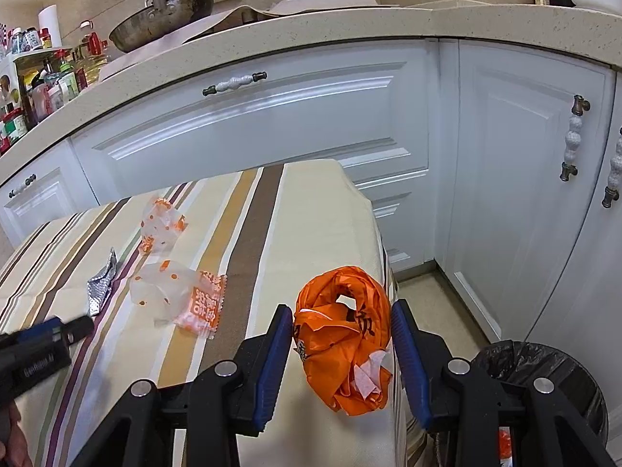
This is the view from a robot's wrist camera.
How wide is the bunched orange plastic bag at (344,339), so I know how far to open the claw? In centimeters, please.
3.6 cm.
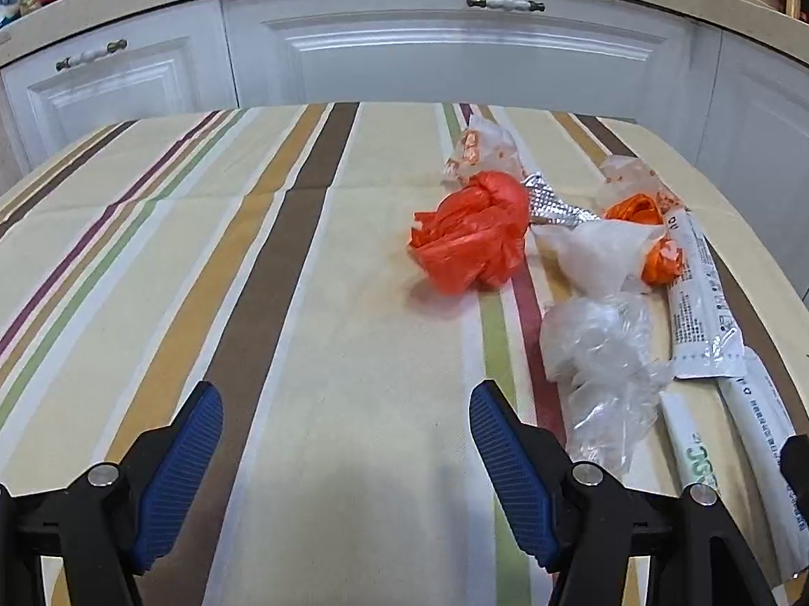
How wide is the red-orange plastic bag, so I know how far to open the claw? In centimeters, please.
5.2 cm.
